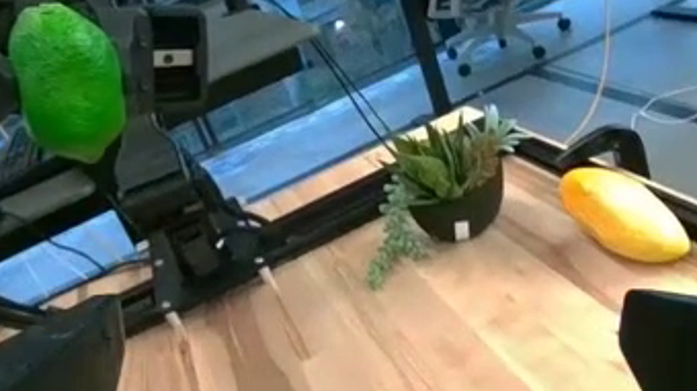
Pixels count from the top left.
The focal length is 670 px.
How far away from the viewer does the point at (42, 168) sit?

108.2 centimeters or so.

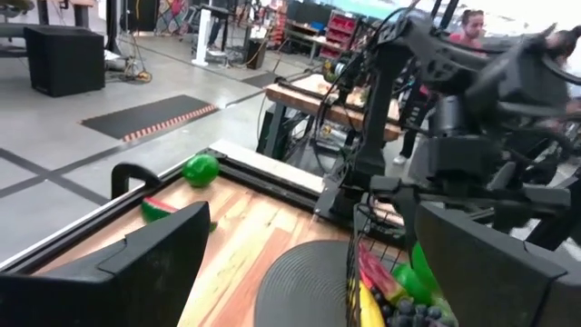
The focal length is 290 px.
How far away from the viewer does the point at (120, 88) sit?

342.5 centimeters or so.

